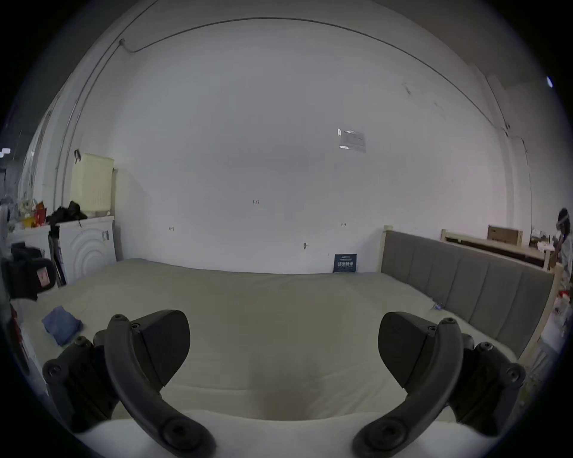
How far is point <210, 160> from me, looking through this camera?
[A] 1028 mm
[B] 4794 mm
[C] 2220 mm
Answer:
A
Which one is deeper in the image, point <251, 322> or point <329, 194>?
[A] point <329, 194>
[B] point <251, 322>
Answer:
A
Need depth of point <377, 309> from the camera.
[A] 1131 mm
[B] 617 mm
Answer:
B
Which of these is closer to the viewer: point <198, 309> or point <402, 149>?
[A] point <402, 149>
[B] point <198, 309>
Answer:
B
